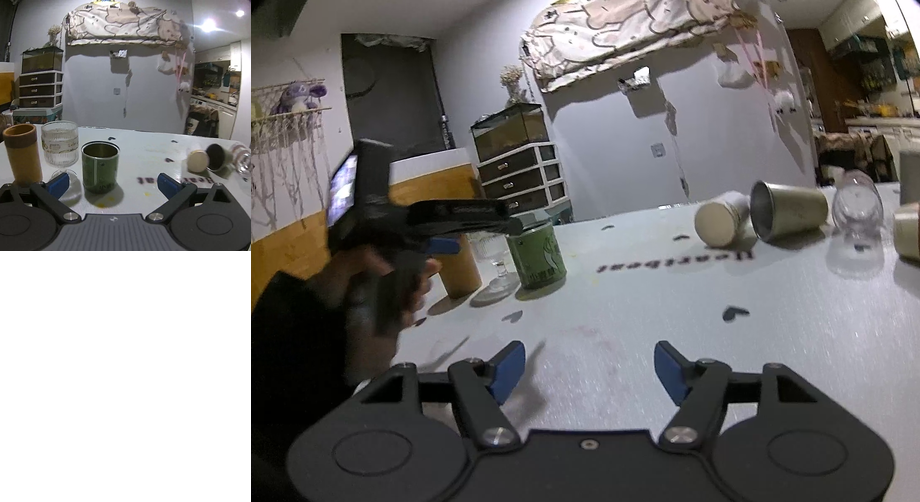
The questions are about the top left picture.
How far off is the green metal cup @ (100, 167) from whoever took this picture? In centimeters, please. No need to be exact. 25 centimeters
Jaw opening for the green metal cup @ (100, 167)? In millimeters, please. 67 millimeters
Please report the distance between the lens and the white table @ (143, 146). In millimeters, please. 490 millimeters
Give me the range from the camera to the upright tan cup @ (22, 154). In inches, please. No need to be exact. 9 inches
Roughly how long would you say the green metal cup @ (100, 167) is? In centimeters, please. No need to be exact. 11 centimeters
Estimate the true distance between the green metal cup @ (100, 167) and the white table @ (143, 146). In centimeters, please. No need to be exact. 27 centimeters
